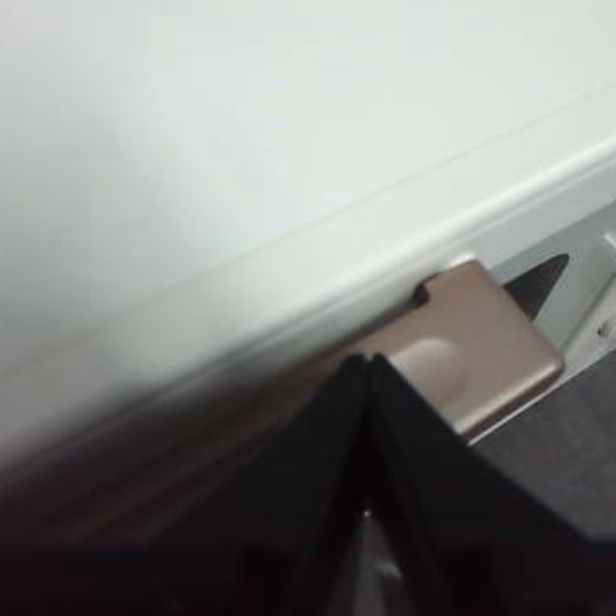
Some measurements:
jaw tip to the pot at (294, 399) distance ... can't see any pot
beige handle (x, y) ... (494, 351)
